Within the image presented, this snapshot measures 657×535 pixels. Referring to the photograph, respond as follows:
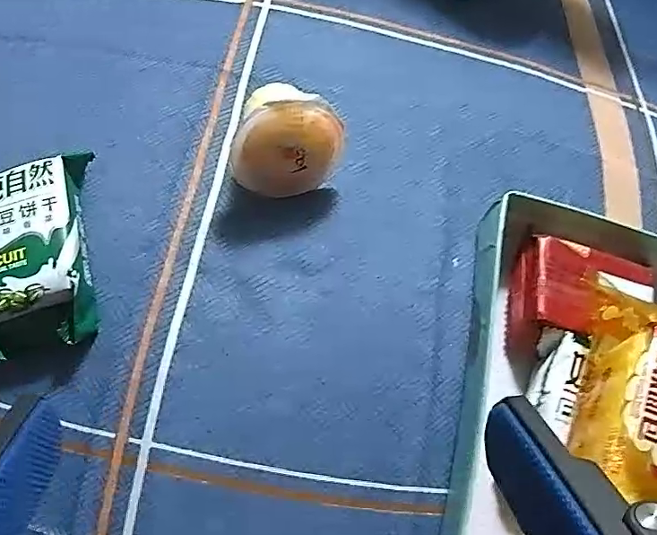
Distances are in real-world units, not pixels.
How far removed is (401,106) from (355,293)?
10.1cm

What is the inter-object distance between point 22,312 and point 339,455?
4.96 inches

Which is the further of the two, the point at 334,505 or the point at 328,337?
the point at 328,337

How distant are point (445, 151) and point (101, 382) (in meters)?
0.18

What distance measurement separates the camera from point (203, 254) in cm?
21.6

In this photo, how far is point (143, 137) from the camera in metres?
0.23

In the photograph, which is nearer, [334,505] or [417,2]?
[334,505]

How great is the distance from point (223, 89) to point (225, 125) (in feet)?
0.07

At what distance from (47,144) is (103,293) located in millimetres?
79

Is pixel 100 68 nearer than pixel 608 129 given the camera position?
Yes

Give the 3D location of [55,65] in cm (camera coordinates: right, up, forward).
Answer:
(-13.5, 10.1, 23.9)

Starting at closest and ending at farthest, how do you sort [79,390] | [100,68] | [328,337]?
[79,390] → [328,337] → [100,68]

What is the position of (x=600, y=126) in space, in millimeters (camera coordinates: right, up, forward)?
(158, 79, 283)

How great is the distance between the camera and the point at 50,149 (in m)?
0.22

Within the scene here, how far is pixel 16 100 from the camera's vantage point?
8.98 inches

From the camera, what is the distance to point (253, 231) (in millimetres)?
223

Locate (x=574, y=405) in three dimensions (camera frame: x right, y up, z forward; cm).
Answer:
(9.2, -5.1, 18.7)

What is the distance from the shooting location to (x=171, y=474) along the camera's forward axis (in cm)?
18.2

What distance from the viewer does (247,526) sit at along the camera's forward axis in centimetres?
18.0

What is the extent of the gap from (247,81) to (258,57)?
0.058 ft

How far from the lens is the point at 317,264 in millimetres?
223

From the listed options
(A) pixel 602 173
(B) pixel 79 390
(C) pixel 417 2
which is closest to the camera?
(B) pixel 79 390

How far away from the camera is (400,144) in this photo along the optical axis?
0.827ft
